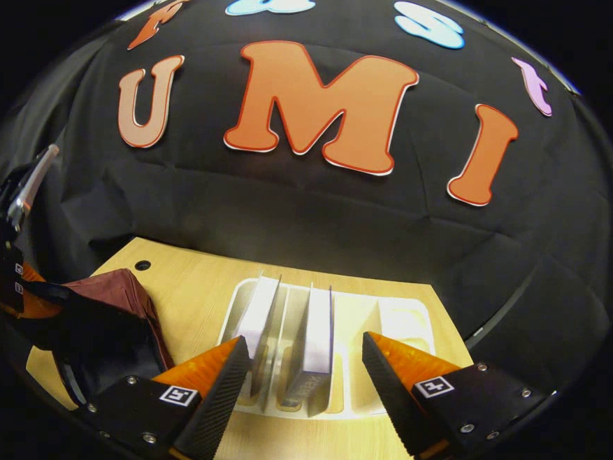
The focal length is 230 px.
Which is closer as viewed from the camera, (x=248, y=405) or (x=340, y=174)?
(x=248, y=405)

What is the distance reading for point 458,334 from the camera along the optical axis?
19.71 inches

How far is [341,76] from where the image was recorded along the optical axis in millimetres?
321

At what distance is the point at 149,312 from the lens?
36.9cm

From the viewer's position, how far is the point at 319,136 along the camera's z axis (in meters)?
0.40

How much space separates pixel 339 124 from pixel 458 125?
10.40 inches

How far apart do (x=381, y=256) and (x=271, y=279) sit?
0.39 m

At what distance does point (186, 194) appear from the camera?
512 millimetres

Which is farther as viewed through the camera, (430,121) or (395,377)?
(430,121)

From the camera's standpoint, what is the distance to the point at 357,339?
1.335ft

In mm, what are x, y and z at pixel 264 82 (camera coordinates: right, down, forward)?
(-75, -326, 338)

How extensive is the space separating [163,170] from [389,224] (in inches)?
23.15

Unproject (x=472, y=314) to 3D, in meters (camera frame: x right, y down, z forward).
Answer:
(0.684, 0.373, 0.663)

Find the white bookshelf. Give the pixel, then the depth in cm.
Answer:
(399, 319), 32.6 cm

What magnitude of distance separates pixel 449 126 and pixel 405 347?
1.538 feet

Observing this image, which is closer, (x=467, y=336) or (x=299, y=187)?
(x=299, y=187)

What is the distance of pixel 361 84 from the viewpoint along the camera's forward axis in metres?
0.33

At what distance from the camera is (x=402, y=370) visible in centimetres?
8.3
